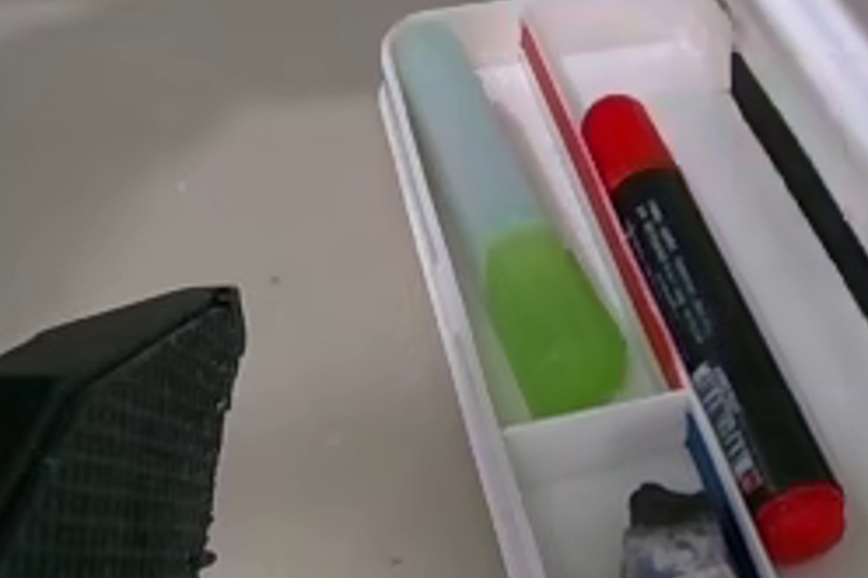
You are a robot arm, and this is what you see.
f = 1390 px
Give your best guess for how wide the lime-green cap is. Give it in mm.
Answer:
22 mm
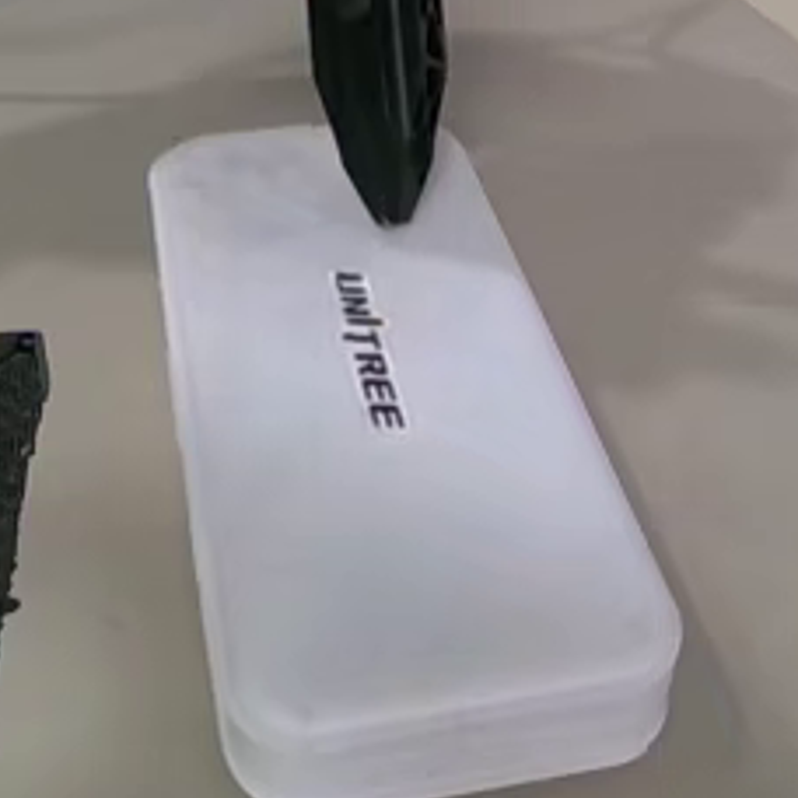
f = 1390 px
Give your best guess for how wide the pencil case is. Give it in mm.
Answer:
81 mm
